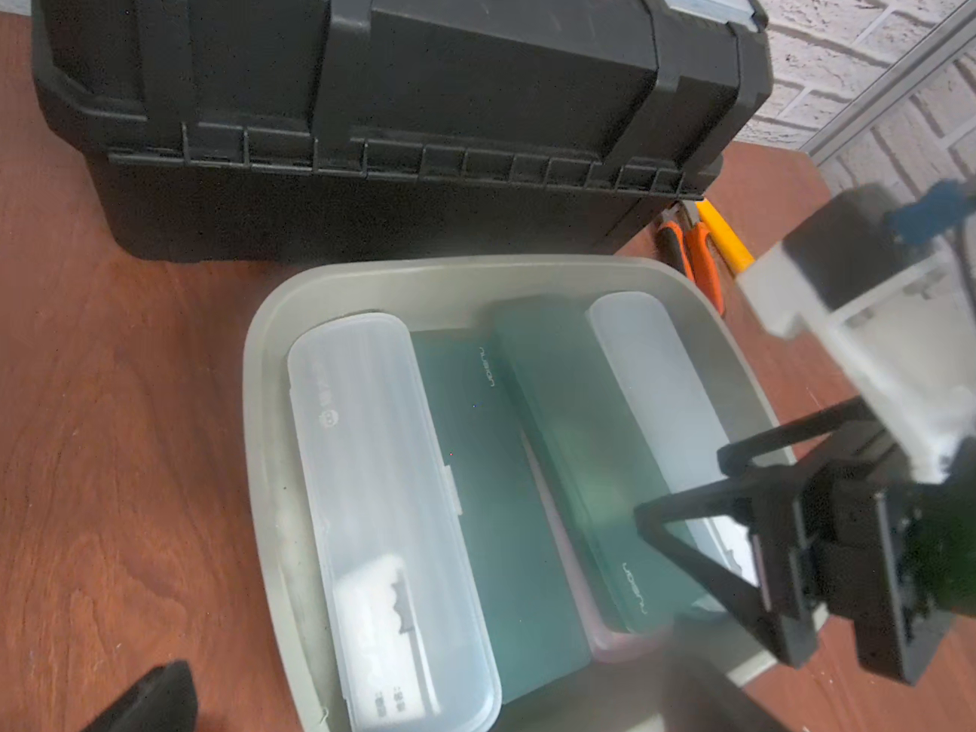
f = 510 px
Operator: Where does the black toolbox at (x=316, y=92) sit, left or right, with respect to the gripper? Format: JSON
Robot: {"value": "left"}
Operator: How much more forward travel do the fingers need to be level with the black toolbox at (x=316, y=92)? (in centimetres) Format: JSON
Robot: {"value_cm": 20.0}
